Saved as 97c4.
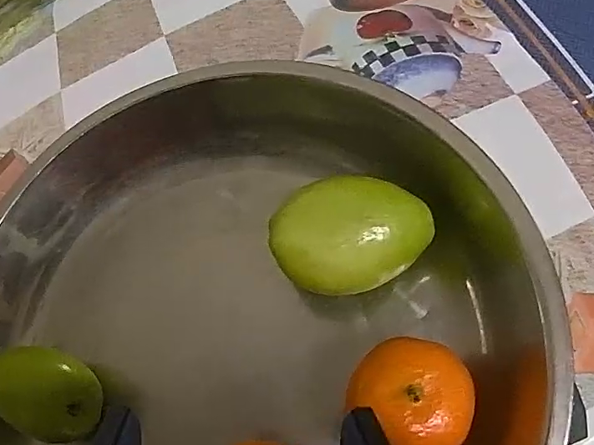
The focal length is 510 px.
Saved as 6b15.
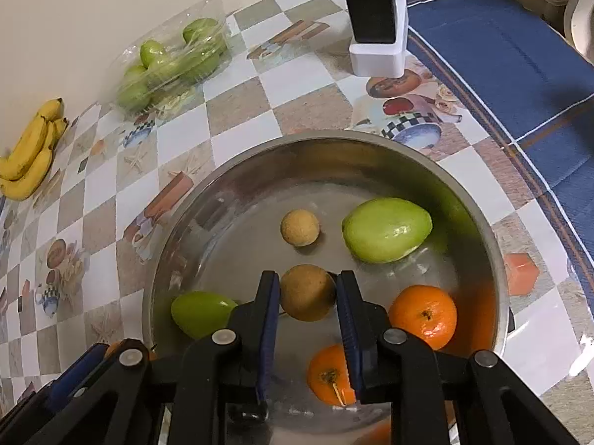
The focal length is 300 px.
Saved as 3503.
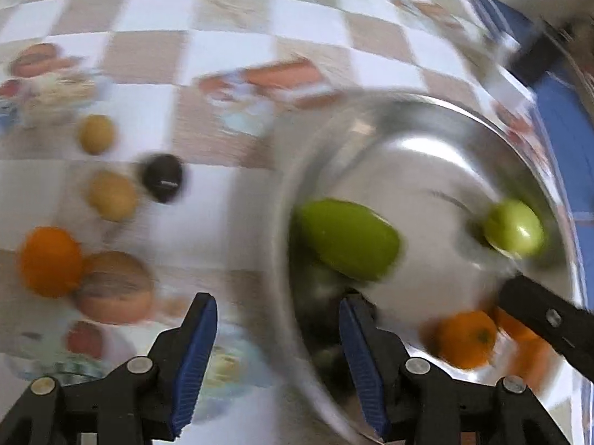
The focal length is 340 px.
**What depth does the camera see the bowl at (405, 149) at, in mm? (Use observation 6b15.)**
I'd estimate 187 millimetres.

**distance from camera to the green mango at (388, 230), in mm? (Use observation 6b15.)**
About 168 millimetres from the camera.

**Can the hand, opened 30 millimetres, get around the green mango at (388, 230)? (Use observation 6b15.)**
Nope

